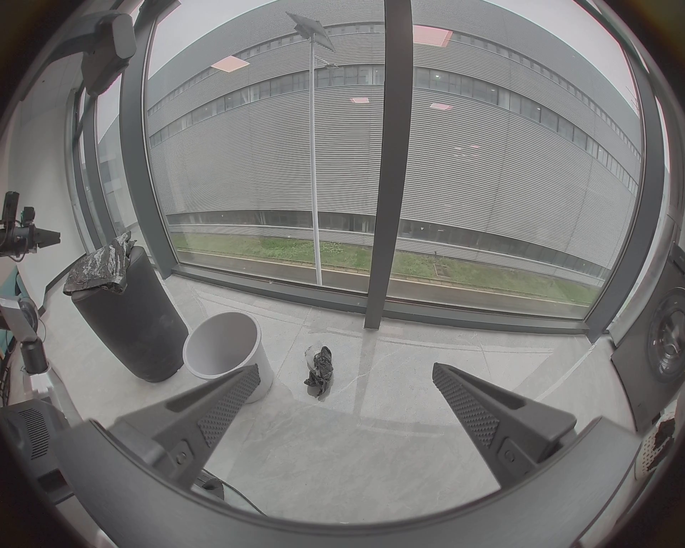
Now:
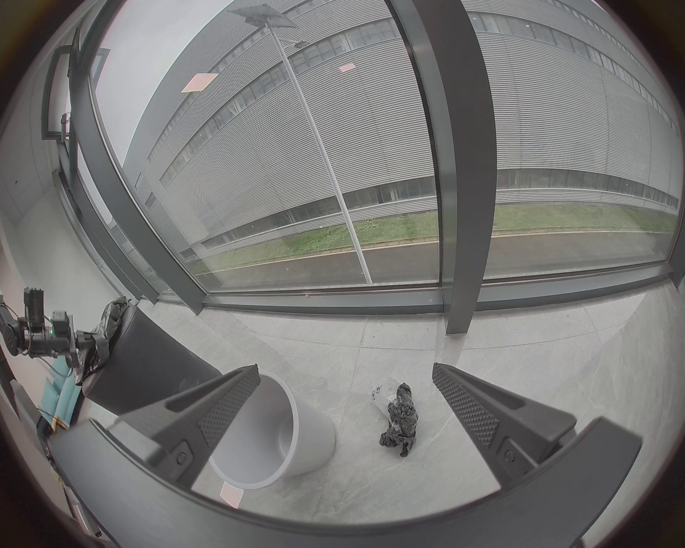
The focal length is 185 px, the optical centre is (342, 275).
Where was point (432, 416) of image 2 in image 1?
[344, 375]
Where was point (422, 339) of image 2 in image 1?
[347, 327]
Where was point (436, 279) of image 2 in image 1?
[366, 291]
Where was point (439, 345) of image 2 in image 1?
[358, 333]
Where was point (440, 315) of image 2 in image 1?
[363, 315]
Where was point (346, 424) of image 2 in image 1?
[281, 372]
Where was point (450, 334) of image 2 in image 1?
[366, 328]
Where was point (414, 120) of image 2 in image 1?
[372, 188]
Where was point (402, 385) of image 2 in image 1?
[325, 347]
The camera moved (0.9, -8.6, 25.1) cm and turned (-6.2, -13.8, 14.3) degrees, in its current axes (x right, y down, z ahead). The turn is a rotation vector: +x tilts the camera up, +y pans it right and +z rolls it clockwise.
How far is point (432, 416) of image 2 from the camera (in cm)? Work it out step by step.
In image 1: (344, 375)
Lens distortion: too large to triangulate
Depth by eye ≈ 35.2 cm
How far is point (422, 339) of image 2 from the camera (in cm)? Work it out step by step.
In image 1: (347, 327)
Lens distortion: too large to triangulate
Depth by eye ≈ 51.4 cm
